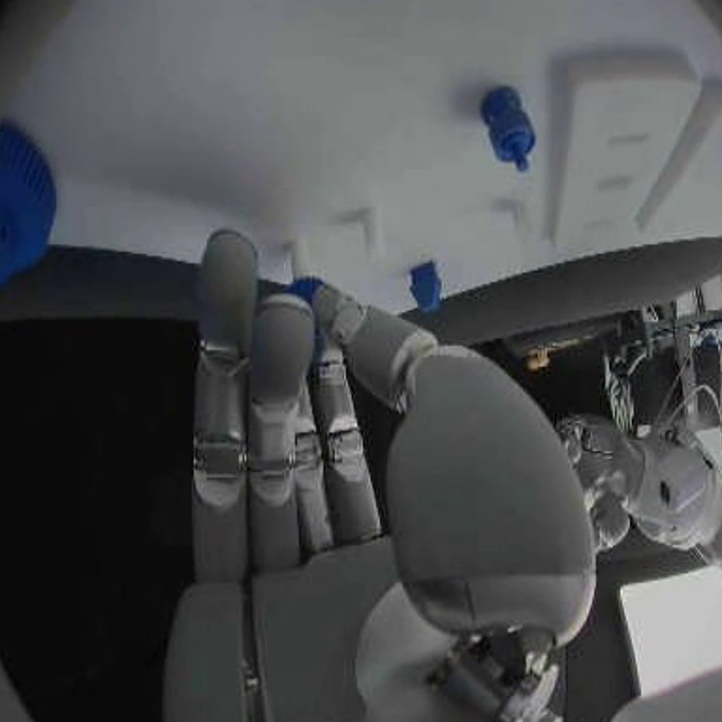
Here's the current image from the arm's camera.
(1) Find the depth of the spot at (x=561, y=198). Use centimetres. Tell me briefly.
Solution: The spot at (x=561, y=198) sits 8.5 centimetres from the camera.
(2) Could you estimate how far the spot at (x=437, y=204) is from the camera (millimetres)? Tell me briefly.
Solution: The spot at (x=437, y=204) lies at roughly 107 millimetres from the camera.
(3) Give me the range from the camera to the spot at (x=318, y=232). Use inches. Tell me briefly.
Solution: The depth of the spot at (x=318, y=232) is 4.6 inches.
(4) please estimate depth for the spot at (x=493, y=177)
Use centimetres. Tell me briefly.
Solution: The distance between the lens and the spot at (x=493, y=177) is 8.9 centimetres.
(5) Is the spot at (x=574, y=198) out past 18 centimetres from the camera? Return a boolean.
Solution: false
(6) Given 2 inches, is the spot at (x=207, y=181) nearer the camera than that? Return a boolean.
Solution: false
